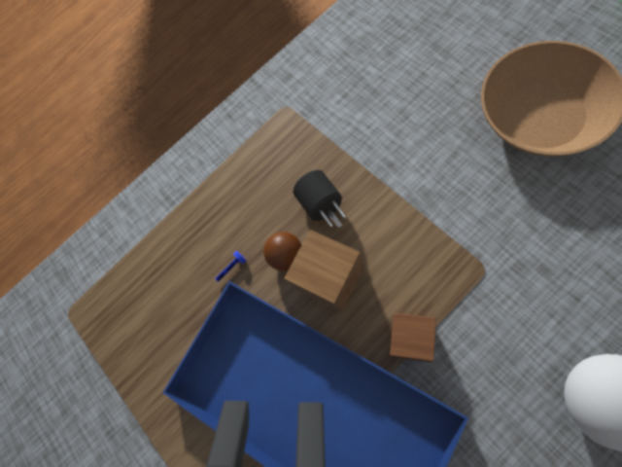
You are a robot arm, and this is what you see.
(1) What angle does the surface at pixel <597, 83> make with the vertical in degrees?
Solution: 38°
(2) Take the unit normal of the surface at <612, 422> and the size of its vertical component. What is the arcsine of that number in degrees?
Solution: 52°
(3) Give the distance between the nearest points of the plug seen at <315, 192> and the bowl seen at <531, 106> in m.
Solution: 0.131 m
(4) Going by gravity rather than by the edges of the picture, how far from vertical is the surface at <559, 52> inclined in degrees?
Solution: 28°
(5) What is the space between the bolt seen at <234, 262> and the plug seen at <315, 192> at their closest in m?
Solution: 0.066 m
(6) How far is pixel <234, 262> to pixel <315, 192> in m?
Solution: 0.093 m
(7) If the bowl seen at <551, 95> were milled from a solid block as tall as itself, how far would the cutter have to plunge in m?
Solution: 0.024 m
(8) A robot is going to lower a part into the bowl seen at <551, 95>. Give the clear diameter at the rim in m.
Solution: 0.101 m
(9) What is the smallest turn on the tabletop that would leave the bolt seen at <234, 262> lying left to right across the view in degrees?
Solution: 44°
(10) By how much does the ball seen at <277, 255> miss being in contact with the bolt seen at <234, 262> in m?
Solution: 0.021 m
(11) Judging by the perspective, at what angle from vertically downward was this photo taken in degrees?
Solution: 21°
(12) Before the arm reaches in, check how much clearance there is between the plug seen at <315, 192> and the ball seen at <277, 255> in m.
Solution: 0.020 m
